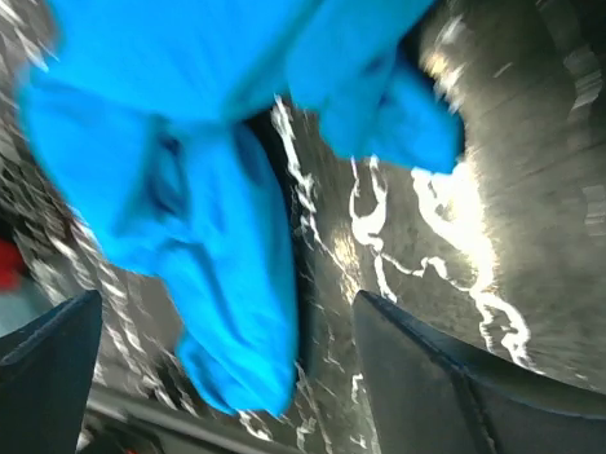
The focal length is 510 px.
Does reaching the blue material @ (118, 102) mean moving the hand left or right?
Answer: Left
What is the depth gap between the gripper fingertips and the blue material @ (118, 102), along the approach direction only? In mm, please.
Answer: 120 millimetres
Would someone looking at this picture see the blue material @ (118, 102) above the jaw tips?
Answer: Yes
